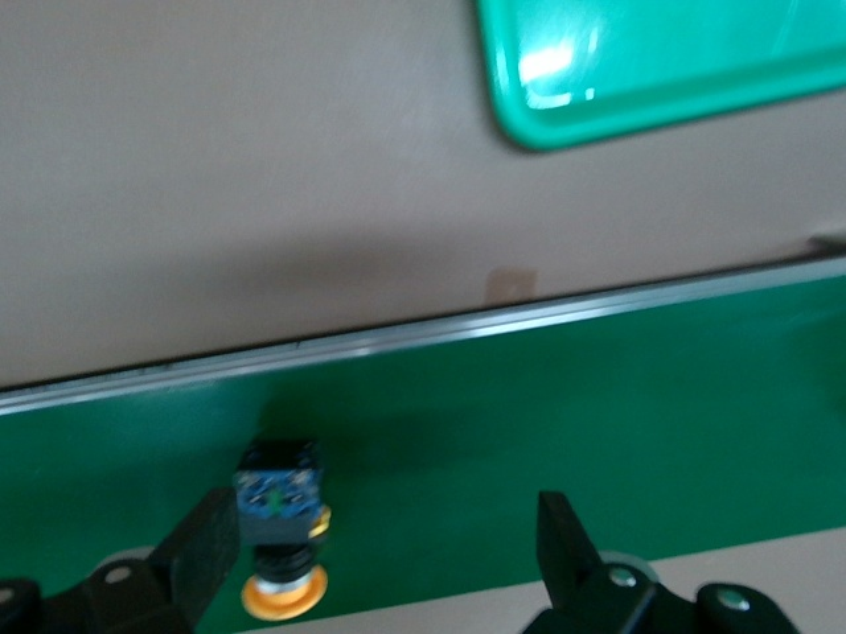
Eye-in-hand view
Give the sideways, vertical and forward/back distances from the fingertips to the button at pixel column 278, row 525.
5.6 centimeters to the left, 4.2 centimeters down, 6.5 centimeters forward
